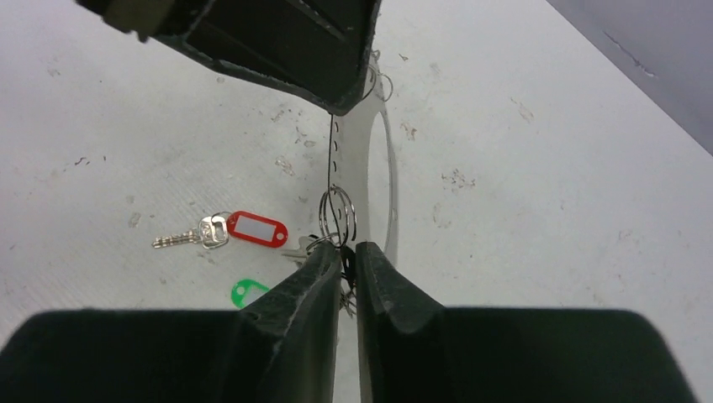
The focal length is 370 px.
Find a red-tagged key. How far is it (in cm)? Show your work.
Pixel: (250, 227)
Endpoints: (227, 220), (286, 237)
Apparent span = √((286 − 227)² + (237 − 220)²) = 61 px
Physical span ≈ 4.9 cm
Distance = focal length × physical span ÷ apparent span = 370 × 4.9 ÷ 61 = 29.7 cm
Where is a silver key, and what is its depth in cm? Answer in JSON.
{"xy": [208, 234], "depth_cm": 28.2}
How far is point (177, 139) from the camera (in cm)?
30.1
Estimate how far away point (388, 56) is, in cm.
40.0
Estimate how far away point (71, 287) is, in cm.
24.5
